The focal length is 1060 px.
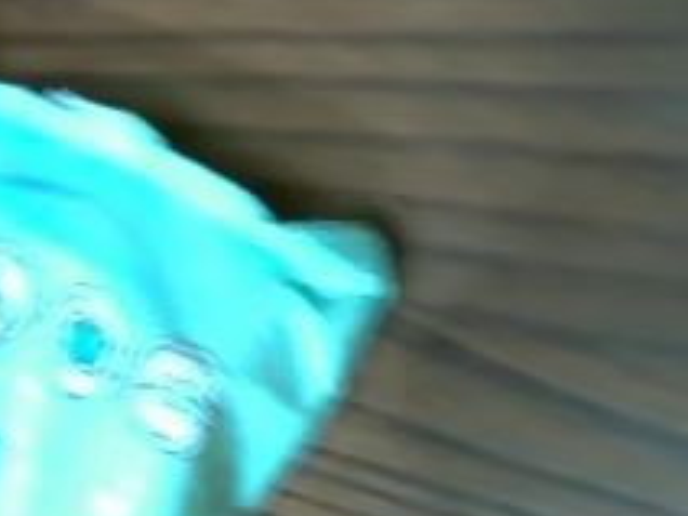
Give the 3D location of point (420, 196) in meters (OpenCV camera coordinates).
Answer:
(0.010, -0.008, 0.135)

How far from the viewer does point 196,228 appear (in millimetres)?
136

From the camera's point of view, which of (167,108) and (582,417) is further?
(167,108)

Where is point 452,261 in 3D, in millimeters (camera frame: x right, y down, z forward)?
(14, 0, 135)

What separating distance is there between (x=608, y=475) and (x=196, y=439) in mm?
52

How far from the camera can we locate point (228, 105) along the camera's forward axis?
0.480 ft

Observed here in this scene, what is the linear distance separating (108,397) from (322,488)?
3.4cm

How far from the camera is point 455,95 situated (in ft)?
0.424

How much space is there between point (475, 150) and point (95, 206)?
0.049 meters

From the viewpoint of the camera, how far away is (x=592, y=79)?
0.120m

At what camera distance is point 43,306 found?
14.1 centimetres

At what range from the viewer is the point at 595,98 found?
12.0 cm

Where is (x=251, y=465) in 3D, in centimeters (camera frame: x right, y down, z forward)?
(-1.1, 2.7, 14.0)

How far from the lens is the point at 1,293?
0.144 metres

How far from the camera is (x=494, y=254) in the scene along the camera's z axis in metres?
0.131

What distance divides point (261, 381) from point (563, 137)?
4.8cm

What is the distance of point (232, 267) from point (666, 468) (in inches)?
2.33

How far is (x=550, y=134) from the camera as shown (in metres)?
0.124

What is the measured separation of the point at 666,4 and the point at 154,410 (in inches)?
3.09
